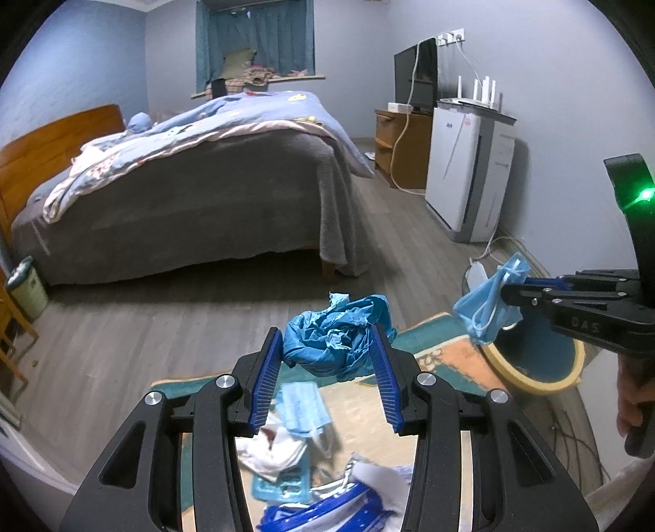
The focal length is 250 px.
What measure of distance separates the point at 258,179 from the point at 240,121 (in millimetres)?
176

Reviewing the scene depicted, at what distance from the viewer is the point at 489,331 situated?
0.609ft

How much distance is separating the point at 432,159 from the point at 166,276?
1324mm

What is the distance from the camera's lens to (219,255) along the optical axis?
72.0cm

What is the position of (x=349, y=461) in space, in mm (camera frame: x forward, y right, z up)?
(233, 25, -225)

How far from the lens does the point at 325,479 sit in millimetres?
218

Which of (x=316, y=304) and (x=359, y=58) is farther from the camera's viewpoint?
(x=359, y=58)

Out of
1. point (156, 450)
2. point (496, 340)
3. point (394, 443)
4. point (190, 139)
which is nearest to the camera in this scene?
point (156, 450)

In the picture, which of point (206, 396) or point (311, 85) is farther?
point (311, 85)

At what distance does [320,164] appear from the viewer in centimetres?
56.9

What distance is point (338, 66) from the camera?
87.52 inches

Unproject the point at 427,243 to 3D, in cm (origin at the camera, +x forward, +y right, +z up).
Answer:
(101.5, 42.3, 11.7)

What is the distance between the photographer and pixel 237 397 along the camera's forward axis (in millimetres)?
71

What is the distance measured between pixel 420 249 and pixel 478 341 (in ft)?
2.723

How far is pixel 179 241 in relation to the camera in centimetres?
68.2

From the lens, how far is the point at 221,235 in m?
0.679

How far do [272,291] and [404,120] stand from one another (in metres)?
1.219

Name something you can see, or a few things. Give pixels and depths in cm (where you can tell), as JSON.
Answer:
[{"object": "rug", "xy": [446, 360], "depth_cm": 32.5}, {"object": "bin", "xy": [573, 370]}, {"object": "crumpled blue wad", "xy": [334, 342], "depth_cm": 11.6}, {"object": "folded blue face mask", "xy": [487, 309], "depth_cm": 18.2}]
